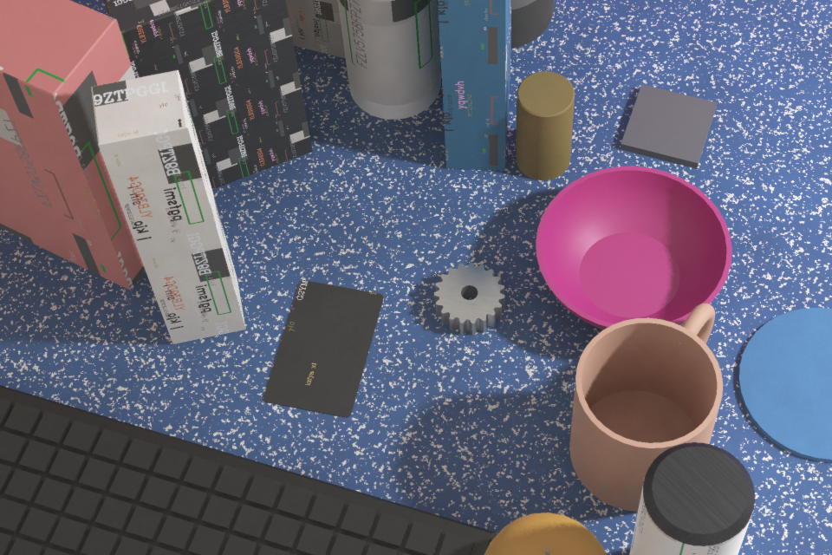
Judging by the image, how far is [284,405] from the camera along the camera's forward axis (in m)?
0.920

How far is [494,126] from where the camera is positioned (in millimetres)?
960

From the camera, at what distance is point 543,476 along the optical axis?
0.889m

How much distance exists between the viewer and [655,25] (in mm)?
1057

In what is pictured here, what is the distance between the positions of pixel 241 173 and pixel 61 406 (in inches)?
7.64

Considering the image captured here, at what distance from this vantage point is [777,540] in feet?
2.831

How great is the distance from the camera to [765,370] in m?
0.913

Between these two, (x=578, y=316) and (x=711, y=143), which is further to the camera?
(x=711, y=143)

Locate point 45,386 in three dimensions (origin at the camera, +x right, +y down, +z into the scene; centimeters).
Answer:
(-22.3, 6.6, 93.5)

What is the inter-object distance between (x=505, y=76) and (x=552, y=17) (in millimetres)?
158

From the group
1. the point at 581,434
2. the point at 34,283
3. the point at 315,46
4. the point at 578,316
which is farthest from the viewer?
the point at 315,46

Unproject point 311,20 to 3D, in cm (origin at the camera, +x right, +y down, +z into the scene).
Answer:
(-6.9, -17.1, 103.0)

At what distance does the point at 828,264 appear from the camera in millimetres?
953

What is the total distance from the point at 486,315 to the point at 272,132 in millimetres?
183

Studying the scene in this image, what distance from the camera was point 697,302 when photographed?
92.1 centimetres

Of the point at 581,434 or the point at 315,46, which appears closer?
the point at 581,434

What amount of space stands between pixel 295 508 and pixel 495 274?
0.650 feet
